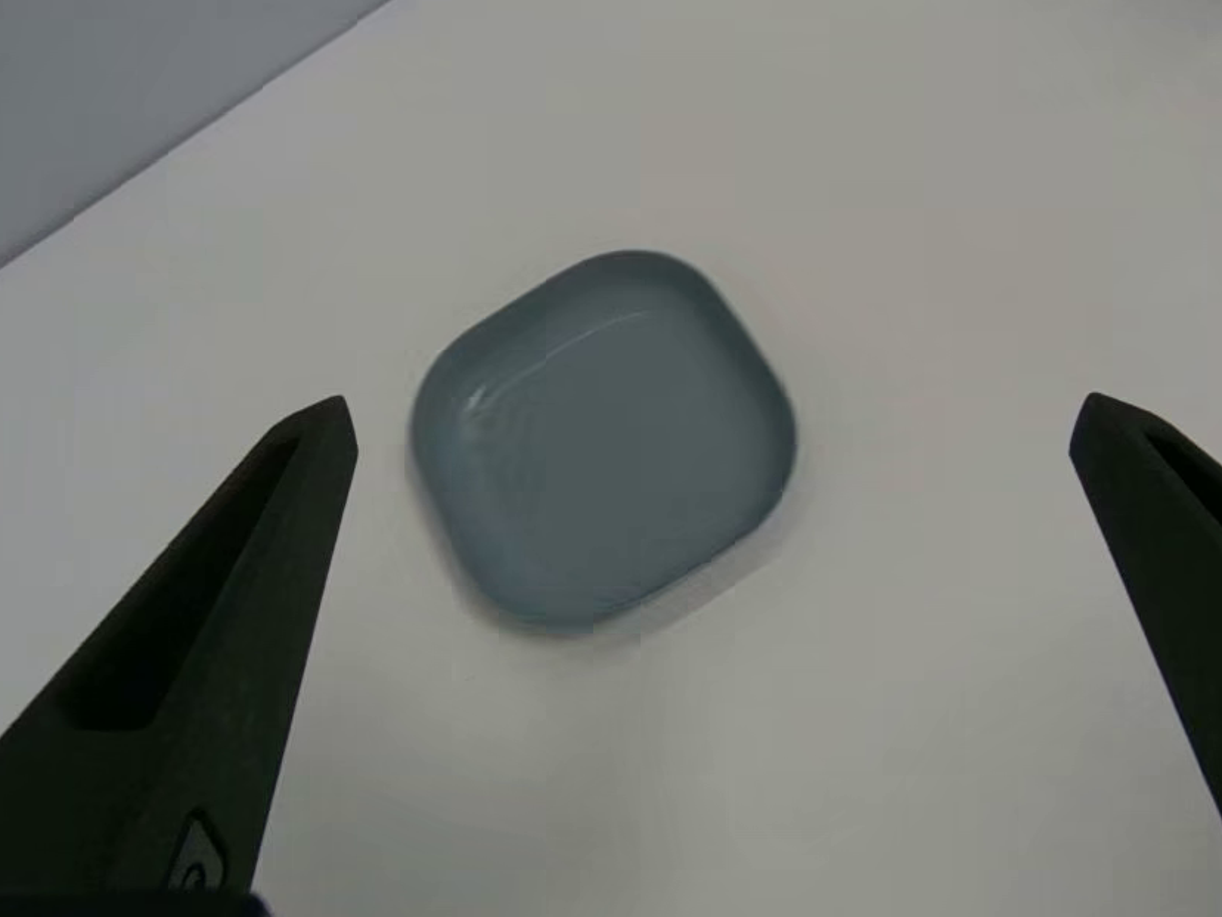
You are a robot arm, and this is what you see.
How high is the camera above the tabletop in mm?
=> About 334 mm
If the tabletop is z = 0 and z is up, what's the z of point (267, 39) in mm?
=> About 23 mm
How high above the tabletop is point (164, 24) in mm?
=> About 58 mm
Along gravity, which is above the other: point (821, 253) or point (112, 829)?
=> Point (112, 829)
